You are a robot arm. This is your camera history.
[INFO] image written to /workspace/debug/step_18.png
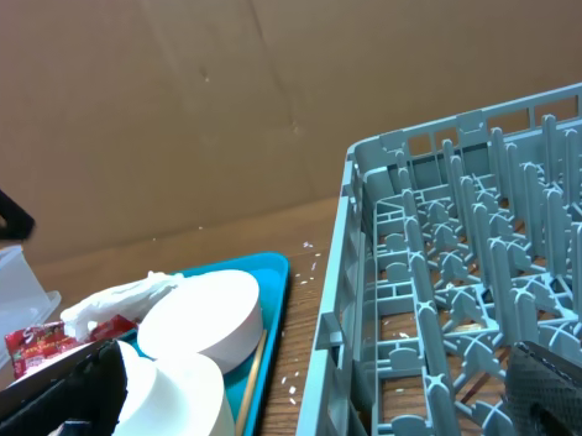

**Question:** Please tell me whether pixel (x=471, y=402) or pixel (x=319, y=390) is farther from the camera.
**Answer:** pixel (x=471, y=402)

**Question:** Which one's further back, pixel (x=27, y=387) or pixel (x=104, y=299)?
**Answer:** pixel (x=104, y=299)

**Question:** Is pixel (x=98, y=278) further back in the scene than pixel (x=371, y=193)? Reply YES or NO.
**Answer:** YES

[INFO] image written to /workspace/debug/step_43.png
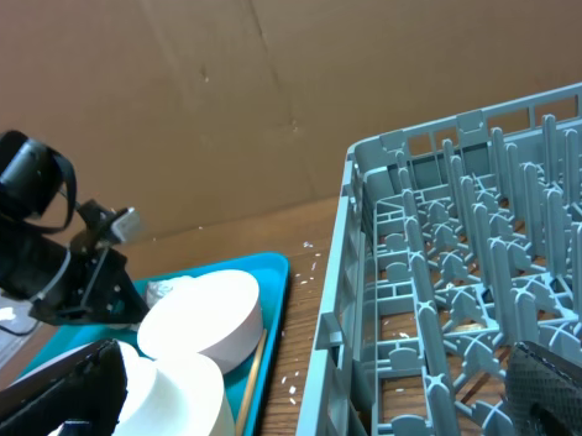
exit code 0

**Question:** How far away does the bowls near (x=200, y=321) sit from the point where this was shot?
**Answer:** 0.370 m

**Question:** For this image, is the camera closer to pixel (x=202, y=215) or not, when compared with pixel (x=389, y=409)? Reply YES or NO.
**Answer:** NO

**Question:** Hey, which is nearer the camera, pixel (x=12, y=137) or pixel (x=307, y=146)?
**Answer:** pixel (x=12, y=137)

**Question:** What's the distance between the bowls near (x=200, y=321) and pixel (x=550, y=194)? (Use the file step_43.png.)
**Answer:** 0.313 m

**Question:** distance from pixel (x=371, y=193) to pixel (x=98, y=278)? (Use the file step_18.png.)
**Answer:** 0.470 m

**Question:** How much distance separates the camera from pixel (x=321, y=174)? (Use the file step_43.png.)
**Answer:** 0.623 m

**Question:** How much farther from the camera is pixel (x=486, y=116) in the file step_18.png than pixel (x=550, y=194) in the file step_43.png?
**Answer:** 0.161 m

